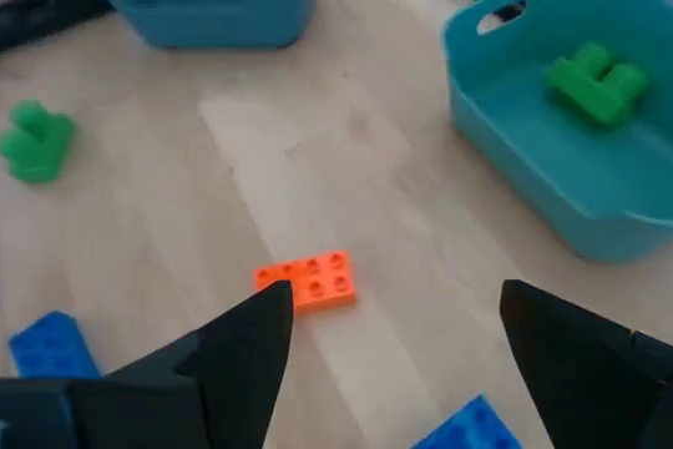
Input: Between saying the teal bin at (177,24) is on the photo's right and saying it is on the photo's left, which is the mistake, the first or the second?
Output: the first
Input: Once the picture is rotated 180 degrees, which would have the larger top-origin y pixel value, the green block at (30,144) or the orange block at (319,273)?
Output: the green block
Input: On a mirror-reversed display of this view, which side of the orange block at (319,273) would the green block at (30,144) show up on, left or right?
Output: right
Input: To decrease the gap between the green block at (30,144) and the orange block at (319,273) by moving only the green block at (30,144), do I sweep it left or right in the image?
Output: right
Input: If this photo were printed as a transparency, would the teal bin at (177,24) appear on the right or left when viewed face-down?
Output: right
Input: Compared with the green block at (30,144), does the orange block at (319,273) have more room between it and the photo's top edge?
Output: yes
